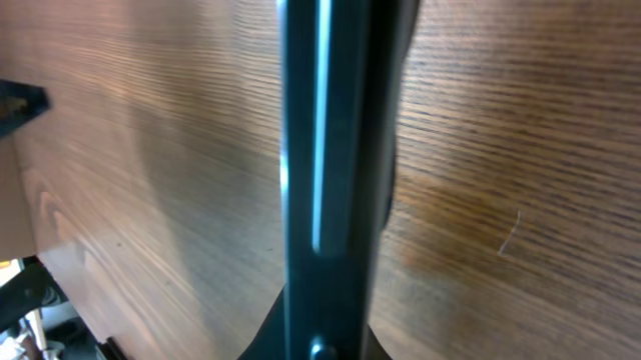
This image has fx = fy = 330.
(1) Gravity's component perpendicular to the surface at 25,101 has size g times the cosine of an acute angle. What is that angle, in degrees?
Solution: 62 degrees
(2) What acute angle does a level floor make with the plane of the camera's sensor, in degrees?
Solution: 40 degrees
